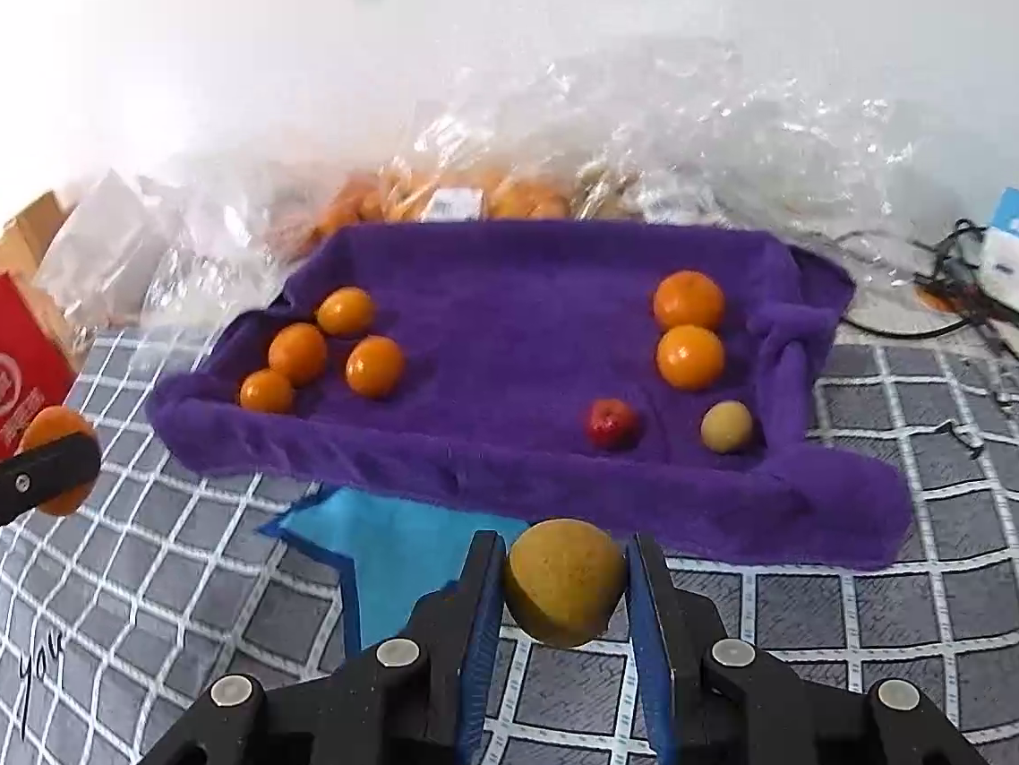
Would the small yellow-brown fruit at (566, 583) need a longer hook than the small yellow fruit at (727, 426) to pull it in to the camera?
No
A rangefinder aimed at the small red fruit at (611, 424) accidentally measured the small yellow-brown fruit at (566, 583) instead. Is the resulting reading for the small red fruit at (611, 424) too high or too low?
Too low
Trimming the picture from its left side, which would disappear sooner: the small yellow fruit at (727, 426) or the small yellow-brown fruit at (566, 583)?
The small yellow-brown fruit
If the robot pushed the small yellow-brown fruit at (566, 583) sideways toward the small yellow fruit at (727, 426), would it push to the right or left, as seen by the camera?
Right
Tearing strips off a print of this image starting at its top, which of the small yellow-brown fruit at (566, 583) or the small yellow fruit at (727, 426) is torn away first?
The small yellow fruit
